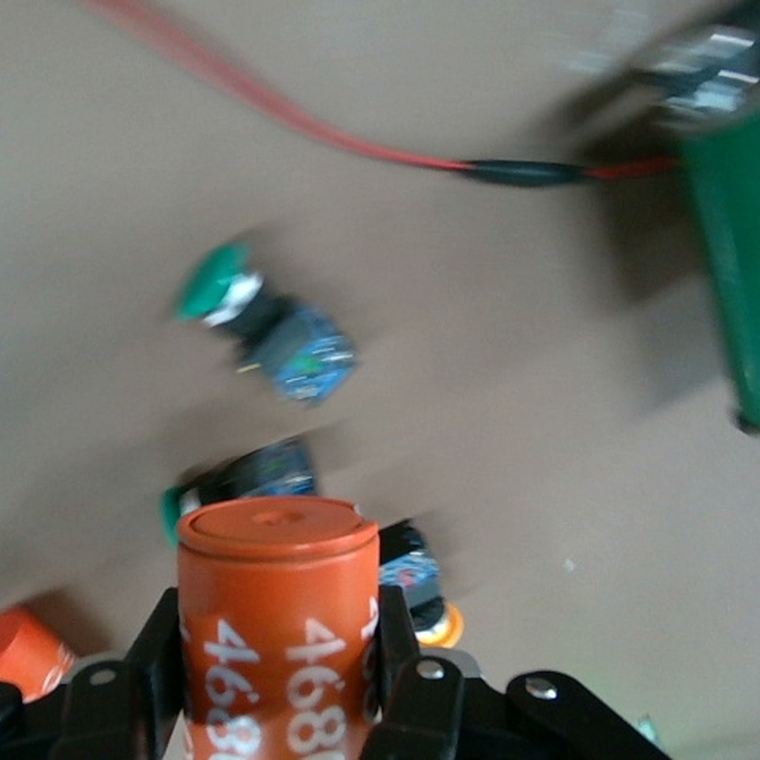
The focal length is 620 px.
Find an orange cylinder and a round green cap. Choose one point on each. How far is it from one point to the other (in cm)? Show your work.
Orange cylinder: pixel (277, 570), depth ≈ 11.5 cm
Round green cap: pixel (208, 285), depth ≈ 25.4 cm
Gap across the image ≈ 8.6 cm
Depth gap = 25.4 - 11.5 = 13.9 cm
Distance = √(gap across the image² + depth gap²) = √(8.6² + 13.9²) = 16.3 cm
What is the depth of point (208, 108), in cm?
25.0
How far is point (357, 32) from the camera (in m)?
0.246
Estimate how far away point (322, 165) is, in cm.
26.8
